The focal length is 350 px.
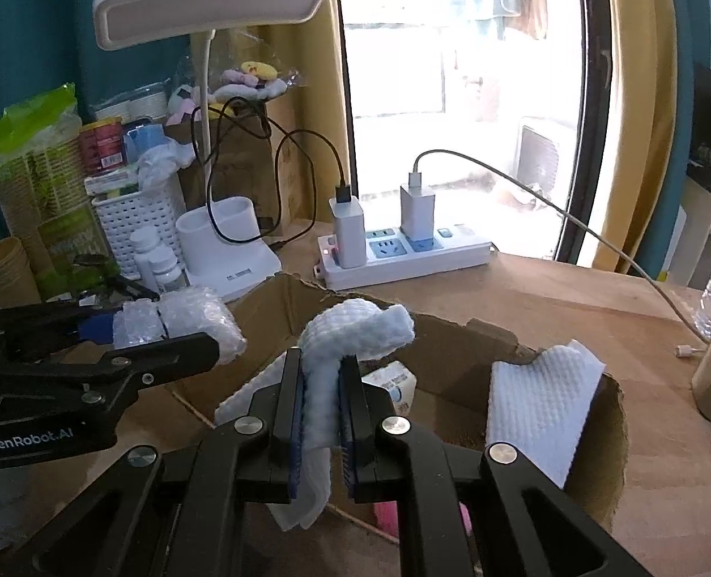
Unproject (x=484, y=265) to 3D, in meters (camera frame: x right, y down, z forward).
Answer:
(0.148, -0.025, 0.381)

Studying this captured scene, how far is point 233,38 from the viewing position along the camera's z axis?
365mm

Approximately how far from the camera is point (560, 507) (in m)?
0.052

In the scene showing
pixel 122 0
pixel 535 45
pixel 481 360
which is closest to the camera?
pixel 122 0

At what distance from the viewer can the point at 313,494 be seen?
10.7 centimetres

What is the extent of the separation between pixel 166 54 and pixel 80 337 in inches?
20.93

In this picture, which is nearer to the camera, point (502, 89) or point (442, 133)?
point (502, 89)

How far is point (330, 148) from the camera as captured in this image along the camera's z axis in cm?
48.9

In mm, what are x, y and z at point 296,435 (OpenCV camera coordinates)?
(-14, 36, 80)

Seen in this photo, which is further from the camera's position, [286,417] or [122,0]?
[122,0]

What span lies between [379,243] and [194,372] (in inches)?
10.51

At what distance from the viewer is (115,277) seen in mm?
355

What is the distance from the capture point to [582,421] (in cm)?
15.2

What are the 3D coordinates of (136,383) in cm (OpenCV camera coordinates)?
(-8.3, 3.9, 11.3)

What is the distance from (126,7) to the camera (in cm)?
11.0

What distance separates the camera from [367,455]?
0.075 m

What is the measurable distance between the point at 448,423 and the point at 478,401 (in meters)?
0.026

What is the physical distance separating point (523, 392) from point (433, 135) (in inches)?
78.30

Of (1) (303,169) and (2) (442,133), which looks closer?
(1) (303,169)

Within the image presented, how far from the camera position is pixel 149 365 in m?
0.120

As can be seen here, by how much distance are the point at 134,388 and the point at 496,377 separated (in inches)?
7.27

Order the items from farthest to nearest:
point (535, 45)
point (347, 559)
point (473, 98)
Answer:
1. point (473, 98)
2. point (535, 45)
3. point (347, 559)

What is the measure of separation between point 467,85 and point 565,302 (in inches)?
62.27
